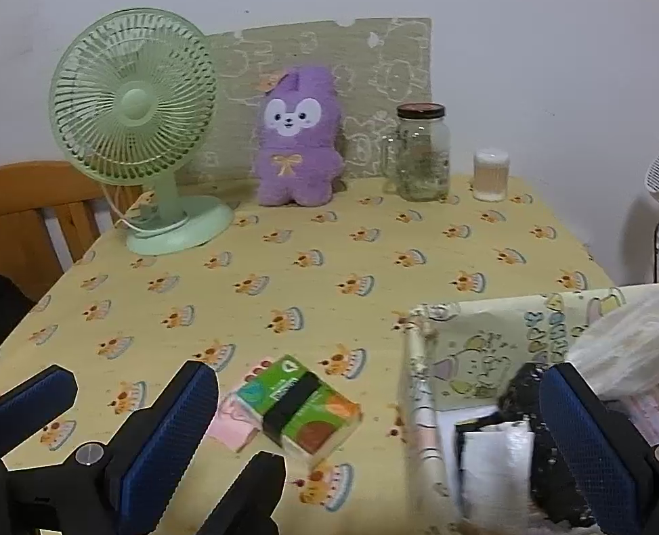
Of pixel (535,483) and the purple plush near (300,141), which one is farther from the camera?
purple plush near (300,141)
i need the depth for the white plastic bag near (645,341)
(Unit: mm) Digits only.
151
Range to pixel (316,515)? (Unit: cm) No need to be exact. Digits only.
22
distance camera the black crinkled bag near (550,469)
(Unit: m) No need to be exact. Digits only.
0.17
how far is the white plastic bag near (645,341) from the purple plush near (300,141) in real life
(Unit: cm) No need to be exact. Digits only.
53
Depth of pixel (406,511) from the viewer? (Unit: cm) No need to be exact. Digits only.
22
